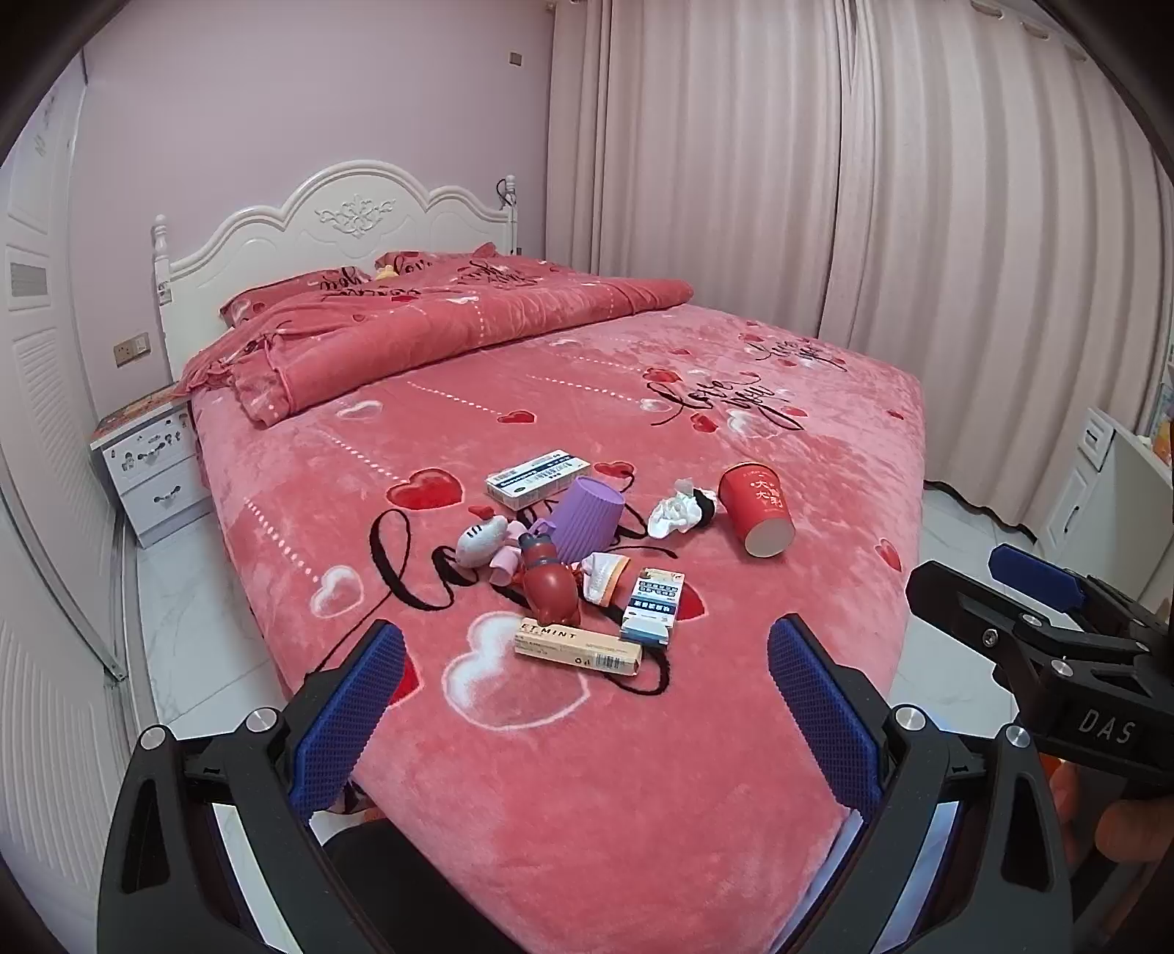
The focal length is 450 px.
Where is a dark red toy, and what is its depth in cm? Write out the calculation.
Pixel: (547, 580)
Opposite edges: (521, 585), (574, 576)
Apparent size = sqrt((574 - 521)^2 + (585 - 576)^2) = 54 px
Real size: about 4.2 cm
Depth = focal length * real size / apparent size = 450 * 4.2 / 54 = 35.0 cm
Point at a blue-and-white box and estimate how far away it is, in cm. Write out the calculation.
Pixel: (654, 607)
Opposite edges: (630, 600), (676, 613)
Apparent size = sqrt((676 - 630)^2 + (613 - 600)^2) = 48 px
Real size: about 3.7 cm
Depth = focal length * real size / apparent size = 450 * 3.7 / 48 = 34.7 cm
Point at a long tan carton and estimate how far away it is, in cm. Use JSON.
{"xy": [578, 648], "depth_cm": 30.2}
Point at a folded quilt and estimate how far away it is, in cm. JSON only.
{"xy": [455, 331], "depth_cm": 93.3}
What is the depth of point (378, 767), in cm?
23.7
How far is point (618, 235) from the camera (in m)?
2.040
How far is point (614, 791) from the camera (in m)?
0.229
